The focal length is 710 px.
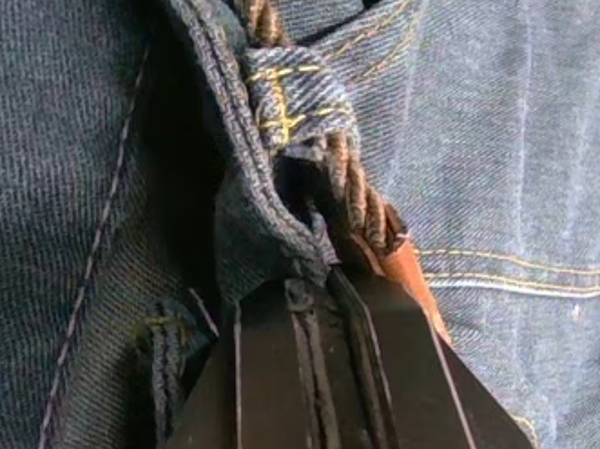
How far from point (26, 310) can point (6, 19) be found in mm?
37

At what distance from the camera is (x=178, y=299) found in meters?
0.107

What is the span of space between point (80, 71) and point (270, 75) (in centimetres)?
2.8

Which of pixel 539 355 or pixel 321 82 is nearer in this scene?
pixel 321 82

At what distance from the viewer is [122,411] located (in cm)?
9.9

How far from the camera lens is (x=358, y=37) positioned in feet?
0.444

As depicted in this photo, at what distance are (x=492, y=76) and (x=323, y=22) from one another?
0.083 metres

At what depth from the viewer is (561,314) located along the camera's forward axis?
239 millimetres

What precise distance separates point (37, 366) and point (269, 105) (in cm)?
4.6

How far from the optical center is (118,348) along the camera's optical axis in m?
0.100

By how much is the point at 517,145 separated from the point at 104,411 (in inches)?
5.85

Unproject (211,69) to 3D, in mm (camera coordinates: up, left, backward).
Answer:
(19, 11, -86)

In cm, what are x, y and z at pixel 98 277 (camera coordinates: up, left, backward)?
(-0.7, 2.8, -9.9)

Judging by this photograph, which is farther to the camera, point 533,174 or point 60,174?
point 533,174

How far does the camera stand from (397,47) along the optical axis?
0.493ft

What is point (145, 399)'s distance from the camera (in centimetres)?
10.2

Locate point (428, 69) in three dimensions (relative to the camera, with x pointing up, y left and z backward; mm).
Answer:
(37, -31, -175)

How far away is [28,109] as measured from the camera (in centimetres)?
9.2

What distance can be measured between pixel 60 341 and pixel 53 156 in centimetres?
2.5

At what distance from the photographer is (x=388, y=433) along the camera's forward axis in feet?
0.203

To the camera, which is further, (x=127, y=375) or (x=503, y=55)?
(x=503, y=55)
